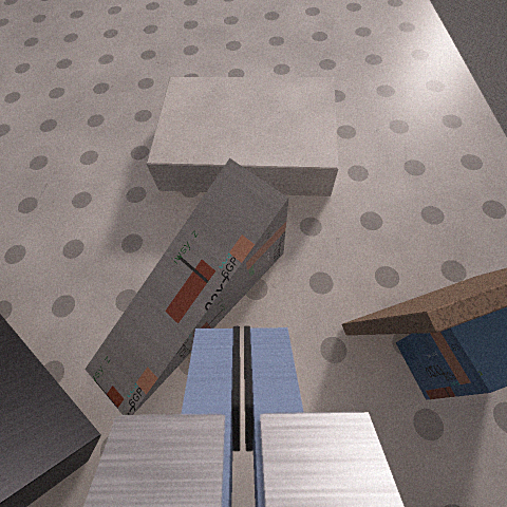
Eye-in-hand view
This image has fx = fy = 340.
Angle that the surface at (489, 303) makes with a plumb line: 77°
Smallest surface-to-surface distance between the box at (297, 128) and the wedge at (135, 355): 23 mm
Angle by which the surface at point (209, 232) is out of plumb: 65°
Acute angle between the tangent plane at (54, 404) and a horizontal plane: 52°
